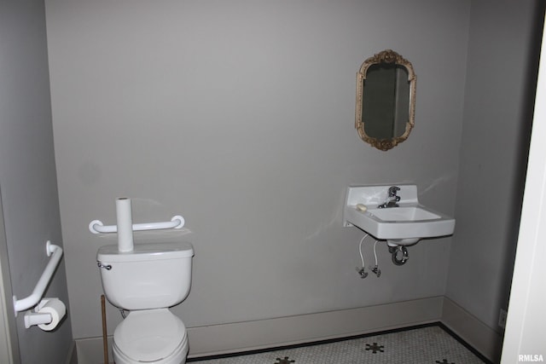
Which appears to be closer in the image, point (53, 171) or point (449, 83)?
point (53, 171)

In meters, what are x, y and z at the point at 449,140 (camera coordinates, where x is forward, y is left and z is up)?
(2.56, -1.18, 0.28)

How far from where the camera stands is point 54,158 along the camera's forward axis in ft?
6.56

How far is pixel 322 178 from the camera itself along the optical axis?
238cm

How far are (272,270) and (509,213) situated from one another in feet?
4.70

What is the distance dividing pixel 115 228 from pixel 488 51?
243 cm

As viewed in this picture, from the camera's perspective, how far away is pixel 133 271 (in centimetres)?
200

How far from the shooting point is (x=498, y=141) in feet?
7.43

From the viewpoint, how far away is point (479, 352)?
241 cm

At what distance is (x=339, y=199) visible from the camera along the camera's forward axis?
2432 mm

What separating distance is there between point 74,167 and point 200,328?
1.20 metres

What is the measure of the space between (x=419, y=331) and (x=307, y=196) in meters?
1.28

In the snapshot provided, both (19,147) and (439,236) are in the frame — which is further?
(439,236)

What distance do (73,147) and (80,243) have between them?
54cm

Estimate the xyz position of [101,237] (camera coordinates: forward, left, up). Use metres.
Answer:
(2.13, 0.96, -0.31)

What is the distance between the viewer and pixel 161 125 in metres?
2.11

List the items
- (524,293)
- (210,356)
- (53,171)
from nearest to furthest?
(524,293) → (53,171) → (210,356)

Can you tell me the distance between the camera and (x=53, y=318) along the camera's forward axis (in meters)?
1.35

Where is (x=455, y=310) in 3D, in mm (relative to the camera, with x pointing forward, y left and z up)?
(2641, -1261, -892)

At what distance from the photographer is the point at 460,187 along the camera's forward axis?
2.59m

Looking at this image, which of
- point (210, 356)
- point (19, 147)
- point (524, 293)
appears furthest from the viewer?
point (210, 356)

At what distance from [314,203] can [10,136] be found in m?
1.61

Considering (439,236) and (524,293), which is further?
(439,236)
